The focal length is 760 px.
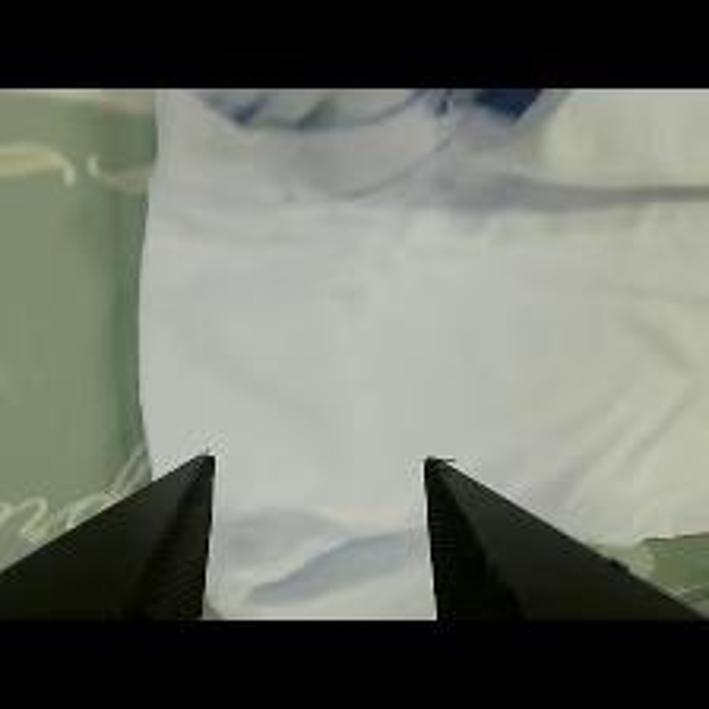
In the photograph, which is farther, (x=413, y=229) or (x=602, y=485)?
(x=602, y=485)

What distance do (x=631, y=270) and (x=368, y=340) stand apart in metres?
0.139

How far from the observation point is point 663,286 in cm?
36.6

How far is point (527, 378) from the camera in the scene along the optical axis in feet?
1.129

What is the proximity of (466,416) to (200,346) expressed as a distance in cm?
13.2

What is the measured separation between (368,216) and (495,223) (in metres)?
0.057

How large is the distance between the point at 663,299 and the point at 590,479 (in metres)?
0.105

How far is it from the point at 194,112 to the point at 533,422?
217mm

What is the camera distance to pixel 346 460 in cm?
31.3

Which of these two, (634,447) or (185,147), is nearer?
(185,147)

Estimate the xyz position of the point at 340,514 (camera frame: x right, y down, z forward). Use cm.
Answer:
(0.4, 6.3, 32.6)

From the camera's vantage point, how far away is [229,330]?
0.862ft

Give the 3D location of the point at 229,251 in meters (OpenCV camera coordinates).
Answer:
(-0.033, -0.038, 0.252)

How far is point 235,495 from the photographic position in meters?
0.294

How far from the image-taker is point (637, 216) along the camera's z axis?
33.3cm

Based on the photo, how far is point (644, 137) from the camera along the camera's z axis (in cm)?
31.2

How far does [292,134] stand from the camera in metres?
0.240

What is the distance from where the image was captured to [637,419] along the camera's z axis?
1.342ft

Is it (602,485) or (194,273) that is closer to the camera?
(194,273)

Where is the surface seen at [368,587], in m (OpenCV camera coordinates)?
(0.018, 0.104, 0.357)

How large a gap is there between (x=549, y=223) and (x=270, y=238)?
121 mm
